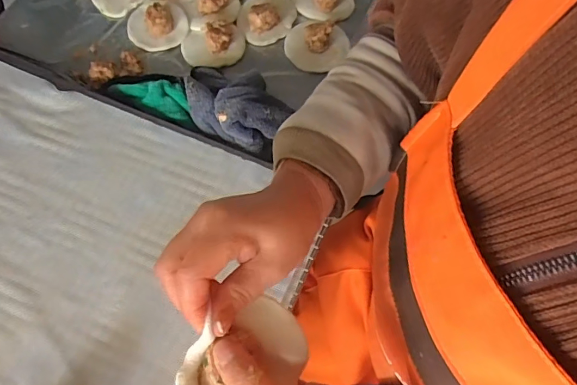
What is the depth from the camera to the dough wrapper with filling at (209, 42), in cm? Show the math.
Edges: (180, 45), (246, 44)
Actual size across the view ≈ 9.1 cm
Size in pixels = √((246 - 180)² + (45 - 44)²) = 66 px
Focal length ≈ 420 px
Depth = focal length × actual size / size in pixels = 420 × 9.1 / 66 = 57.9 cm
